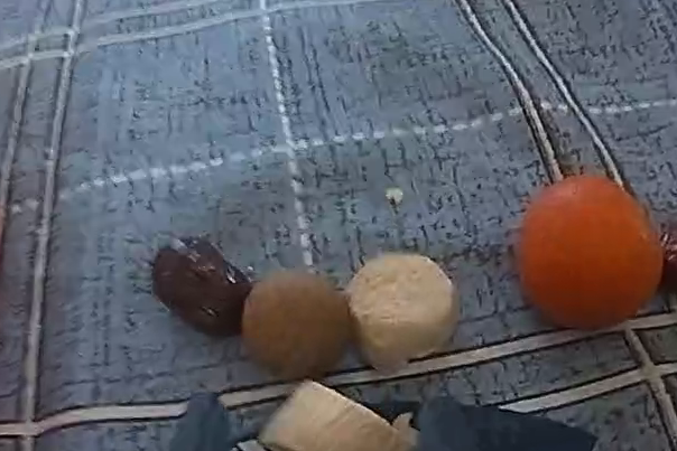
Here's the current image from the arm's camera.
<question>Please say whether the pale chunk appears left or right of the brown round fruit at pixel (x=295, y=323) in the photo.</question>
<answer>right</answer>
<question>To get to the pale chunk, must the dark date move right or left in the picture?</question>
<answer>right</answer>
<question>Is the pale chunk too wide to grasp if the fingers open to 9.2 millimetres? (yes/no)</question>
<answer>Yes.</answer>
